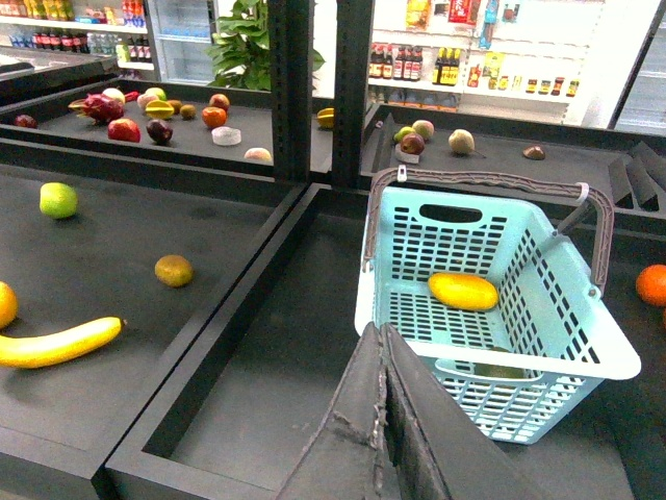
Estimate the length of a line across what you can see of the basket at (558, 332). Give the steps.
Actual size ≈ 29.2 cm
Edge pixels: (358, 293), (612, 318)
Apparent size = √((612 - 358)² + (318 - 293)²) = 255 px
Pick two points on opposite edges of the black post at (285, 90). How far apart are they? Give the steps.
Actual size ≈ 8.9 cm
Edge pixels: (272, 90), (311, 90)
Apparent size = 311 - 272 = 39 px
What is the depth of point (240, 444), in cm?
52.6
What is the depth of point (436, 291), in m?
0.75
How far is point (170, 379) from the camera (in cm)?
52.5
